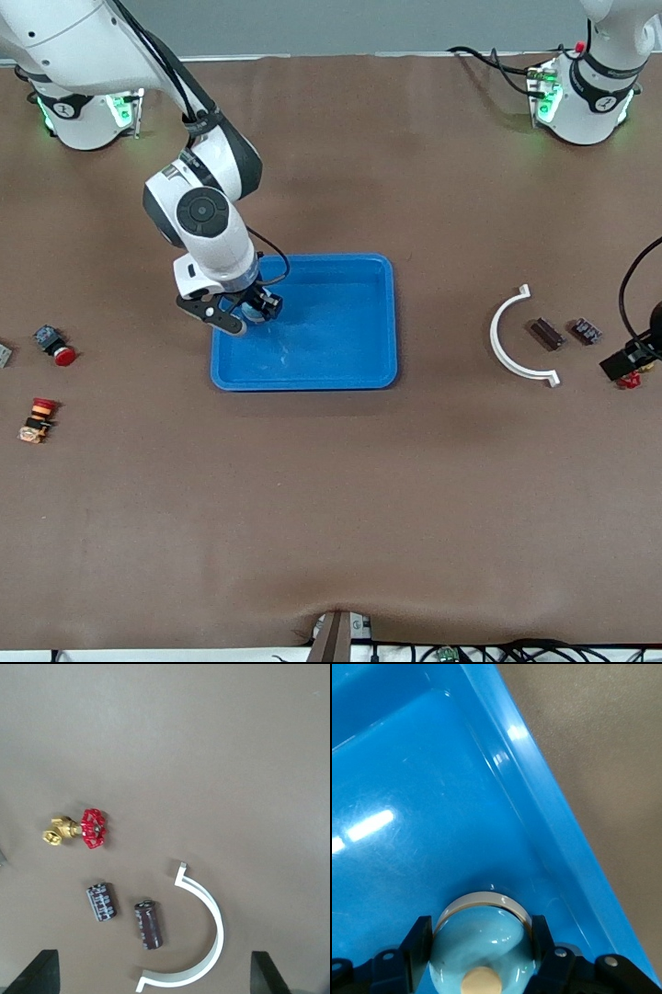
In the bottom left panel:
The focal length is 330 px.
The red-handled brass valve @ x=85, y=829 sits 40.1 cm from the camera.
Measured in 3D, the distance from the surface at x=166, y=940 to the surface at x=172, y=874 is 10.1 cm.
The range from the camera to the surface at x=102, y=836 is 43.3 cm.
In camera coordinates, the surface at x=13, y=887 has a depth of 47.7 cm.
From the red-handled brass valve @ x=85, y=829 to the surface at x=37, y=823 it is 9.6 cm.
